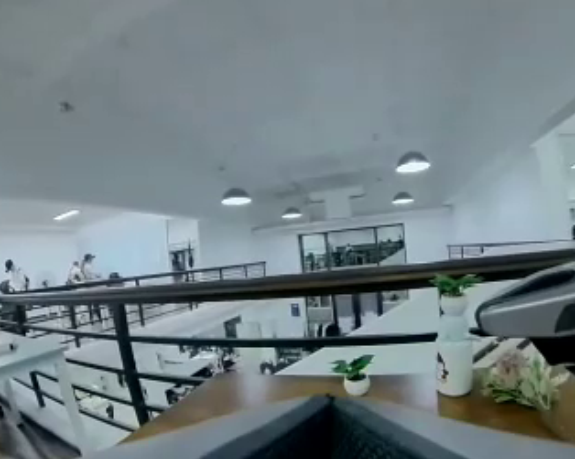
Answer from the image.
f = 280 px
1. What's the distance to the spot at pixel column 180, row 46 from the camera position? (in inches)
About 103.1 inches.
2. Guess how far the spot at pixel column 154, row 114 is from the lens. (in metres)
About 3.625 metres.
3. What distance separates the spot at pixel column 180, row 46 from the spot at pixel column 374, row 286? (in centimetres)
About 310.9 centimetres.
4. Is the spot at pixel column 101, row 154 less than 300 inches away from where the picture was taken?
Yes.
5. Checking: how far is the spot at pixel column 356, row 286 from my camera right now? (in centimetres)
About 77.6 centimetres.
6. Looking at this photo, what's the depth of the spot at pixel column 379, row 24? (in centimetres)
About 238.8 centimetres.
